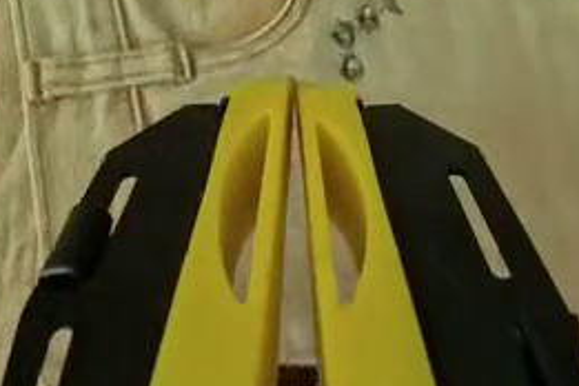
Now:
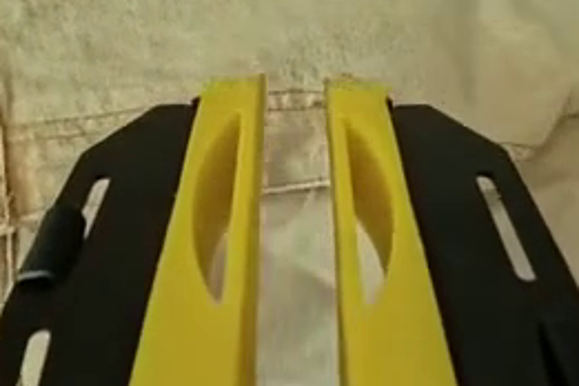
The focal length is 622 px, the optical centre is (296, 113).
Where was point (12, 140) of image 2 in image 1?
hidden
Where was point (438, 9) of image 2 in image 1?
out of view
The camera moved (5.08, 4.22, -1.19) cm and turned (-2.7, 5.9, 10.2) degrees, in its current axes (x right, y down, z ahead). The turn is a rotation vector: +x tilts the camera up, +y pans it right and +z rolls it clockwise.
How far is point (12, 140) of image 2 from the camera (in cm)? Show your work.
Same point in image 1: hidden, so can't triangulate
Depth ≈ 21.5 cm
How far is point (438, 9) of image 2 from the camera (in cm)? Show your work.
Same point in image 1: out of view, so can't triangulate
Depth ≈ 29.9 cm
